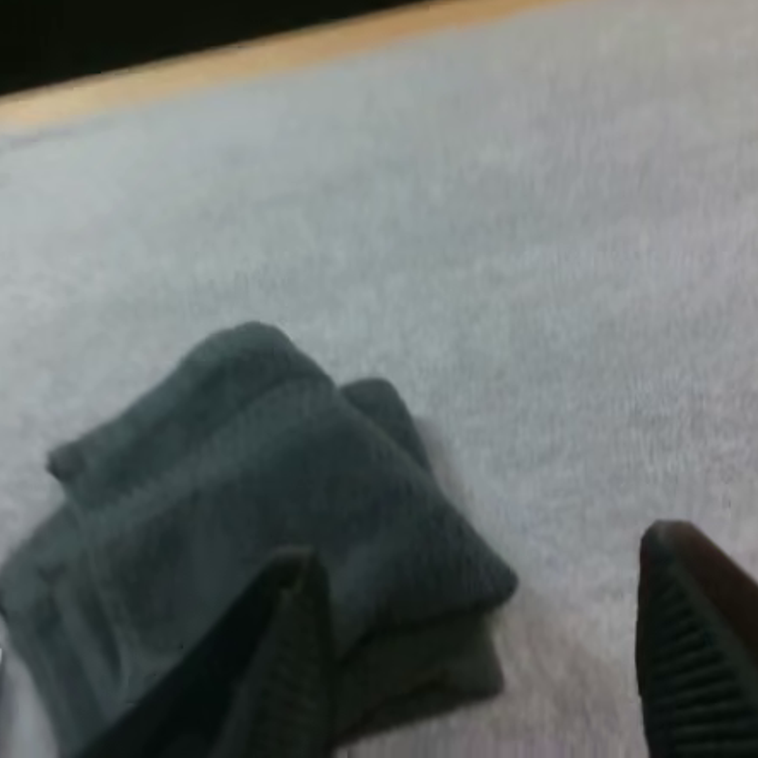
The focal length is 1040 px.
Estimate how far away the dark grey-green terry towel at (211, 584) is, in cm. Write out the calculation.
Actual size ~ 15.1 cm
Edge pixels: (33, 673), (432, 476)
Size in the image = sqrt((432 - 33)**2 + (673 - 476)**2) = 445 px
Distance from the camera = focal length * actual size / size in the image = 1040 * 15.1 / 445 = 35.3 cm
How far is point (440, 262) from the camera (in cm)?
50.5
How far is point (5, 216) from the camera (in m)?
0.590
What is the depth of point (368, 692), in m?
0.325
